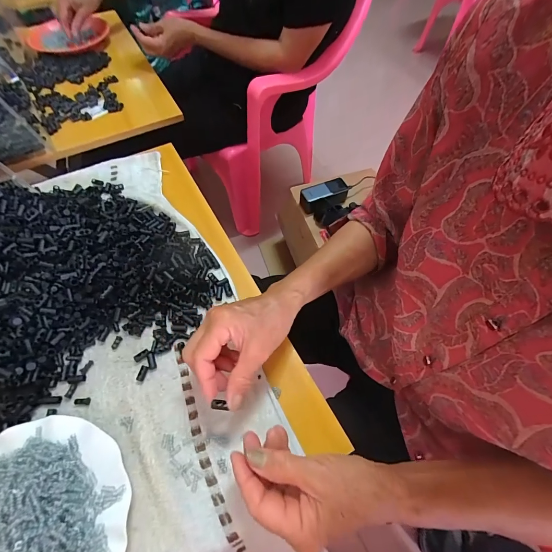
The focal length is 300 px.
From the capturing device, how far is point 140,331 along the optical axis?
0.40 m

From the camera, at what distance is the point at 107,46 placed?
2.556 ft

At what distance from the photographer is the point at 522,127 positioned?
21.5 centimetres

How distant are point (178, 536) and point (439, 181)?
0.41 metres

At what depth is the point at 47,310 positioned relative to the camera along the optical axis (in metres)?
0.38

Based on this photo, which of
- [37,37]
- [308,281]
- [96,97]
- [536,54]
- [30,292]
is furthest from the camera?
[37,37]

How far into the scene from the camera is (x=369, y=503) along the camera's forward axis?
0.24 m

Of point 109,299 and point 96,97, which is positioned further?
point 96,97

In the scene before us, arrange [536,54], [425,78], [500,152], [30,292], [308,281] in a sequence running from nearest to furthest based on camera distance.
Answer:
1. [536,54]
2. [500,152]
3. [308,281]
4. [30,292]
5. [425,78]

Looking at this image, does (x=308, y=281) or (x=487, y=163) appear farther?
(x=308, y=281)

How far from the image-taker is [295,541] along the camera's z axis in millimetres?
229

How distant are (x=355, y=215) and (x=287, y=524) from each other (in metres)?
0.35

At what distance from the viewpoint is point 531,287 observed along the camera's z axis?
0.21 metres

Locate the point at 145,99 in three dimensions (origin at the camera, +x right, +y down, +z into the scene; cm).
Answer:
(-28.3, -38.4, 66.1)

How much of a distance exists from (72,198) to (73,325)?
0.22 m

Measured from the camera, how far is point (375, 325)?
0.43 m

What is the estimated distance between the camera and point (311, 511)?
235 millimetres

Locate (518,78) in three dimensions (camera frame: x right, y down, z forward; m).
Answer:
(0.166, -0.135, 0.208)

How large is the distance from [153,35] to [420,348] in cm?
81.1

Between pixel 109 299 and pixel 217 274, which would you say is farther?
pixel 217 274

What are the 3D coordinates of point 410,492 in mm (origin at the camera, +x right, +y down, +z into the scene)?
(111, 178, 250)

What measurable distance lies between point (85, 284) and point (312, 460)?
0.34 meters

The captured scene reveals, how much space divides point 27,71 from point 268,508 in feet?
3.19
